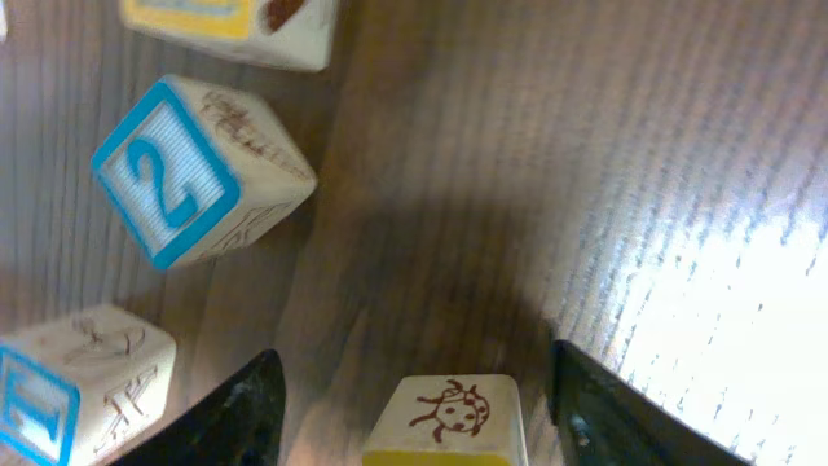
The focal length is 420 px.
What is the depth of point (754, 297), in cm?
8.7
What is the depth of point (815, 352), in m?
0.086
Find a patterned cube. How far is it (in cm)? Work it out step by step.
Position in the image: (274, 33)
Edges: (157, 35), (331, 35)
Size in the image = 331 - 157 = 174 px
Physical size ~ 3.8 cm
Depth = focal length * physical size / size in the image = 420 * 3.8 / 174 = 9.2 cm
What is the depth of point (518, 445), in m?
0.081
